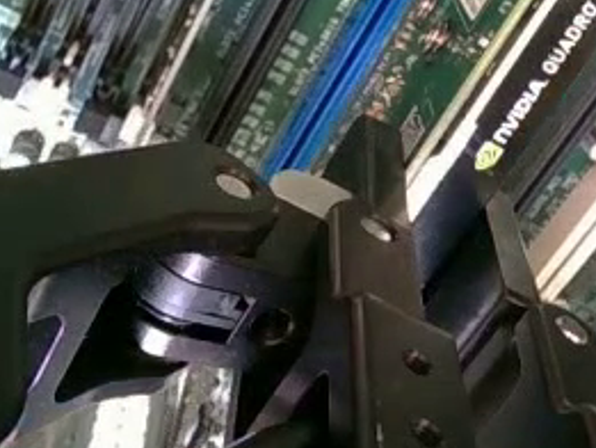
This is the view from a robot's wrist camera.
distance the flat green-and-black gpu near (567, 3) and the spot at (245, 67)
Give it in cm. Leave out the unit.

11.3

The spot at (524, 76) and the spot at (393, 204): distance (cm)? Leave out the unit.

2.6

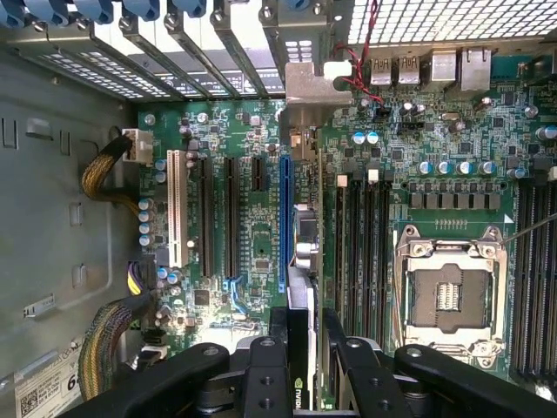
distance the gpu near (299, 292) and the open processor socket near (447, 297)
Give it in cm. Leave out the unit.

13.7

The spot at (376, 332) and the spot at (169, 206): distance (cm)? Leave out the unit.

17.5

